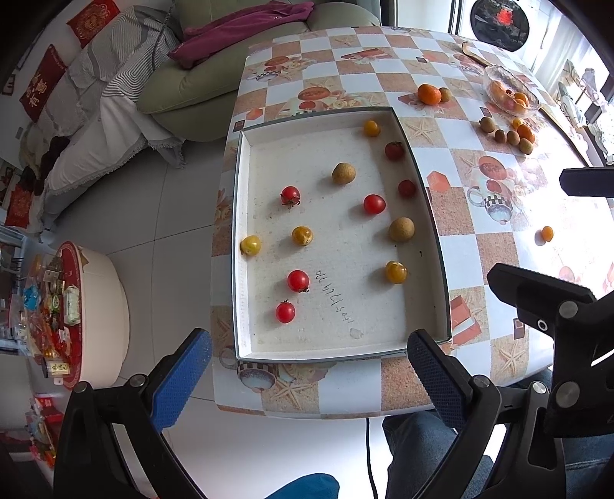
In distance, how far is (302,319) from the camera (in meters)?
0.243

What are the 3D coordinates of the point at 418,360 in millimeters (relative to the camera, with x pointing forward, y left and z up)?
(95, -51, -46)

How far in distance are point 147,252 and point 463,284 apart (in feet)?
4.234

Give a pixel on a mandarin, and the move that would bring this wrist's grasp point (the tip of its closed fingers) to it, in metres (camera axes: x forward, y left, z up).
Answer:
(429, 93), offset (0.126, -0.182, 0.290)

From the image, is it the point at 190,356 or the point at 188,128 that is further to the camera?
the point at 188,128

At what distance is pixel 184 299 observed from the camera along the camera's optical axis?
0.926 metres

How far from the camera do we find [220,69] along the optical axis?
0.584 metres

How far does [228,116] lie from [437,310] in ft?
3.255

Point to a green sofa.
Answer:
[200, 77]

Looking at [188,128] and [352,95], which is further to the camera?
[188,128]

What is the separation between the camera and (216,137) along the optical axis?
0.908 m

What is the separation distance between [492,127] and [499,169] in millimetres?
74

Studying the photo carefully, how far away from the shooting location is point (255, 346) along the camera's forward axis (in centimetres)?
24.6

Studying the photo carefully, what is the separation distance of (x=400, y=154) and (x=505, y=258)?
18.6 cm

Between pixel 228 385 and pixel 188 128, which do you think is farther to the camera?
pixel 188 128

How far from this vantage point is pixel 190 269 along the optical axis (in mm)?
950

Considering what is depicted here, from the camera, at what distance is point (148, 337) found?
3.034 ft

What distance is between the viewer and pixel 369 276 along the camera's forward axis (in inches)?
9.48

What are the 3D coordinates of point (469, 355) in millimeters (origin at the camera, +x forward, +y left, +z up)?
(202, -177, -103)

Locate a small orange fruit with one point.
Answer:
(547, 233)

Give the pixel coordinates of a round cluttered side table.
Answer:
(96, 307)

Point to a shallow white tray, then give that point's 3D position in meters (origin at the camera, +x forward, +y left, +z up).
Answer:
(246, 246), at (0.254, 0.069, 0.017)
